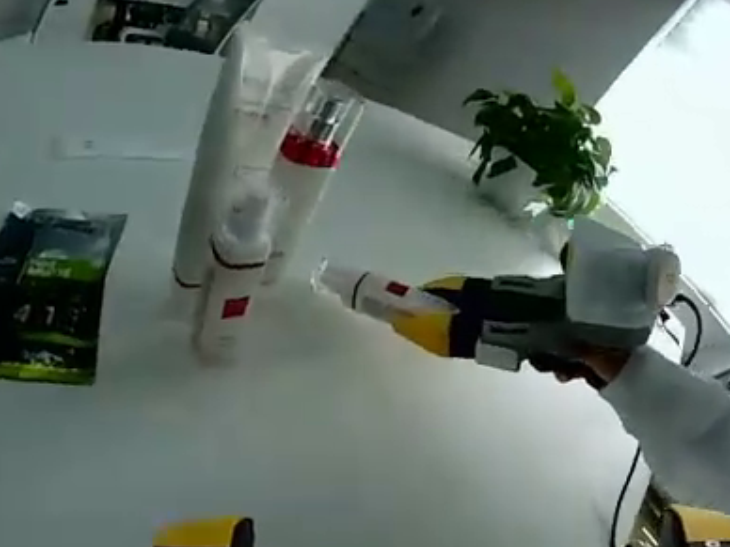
Input: Give me the depth of the spot at pixel (138, 218).
A: 0.20 m
B: 0.46 m
C: 0.30 m
D: 0.13 m
Output: C
Input: Depth-wise, how much farther is the spot at pixel (721, 192) than the spot at pixel (597, 523)?
A: 0.67 m
B: 0.37 m
C: 2.23 m
D: 1.22 m
Output: D
Input: Estimate depth: the spot at pixel (537, 51).
A: 2.19 m
B: 0.25 m
C: 0.52 m
D: 1.07 m
Output: A
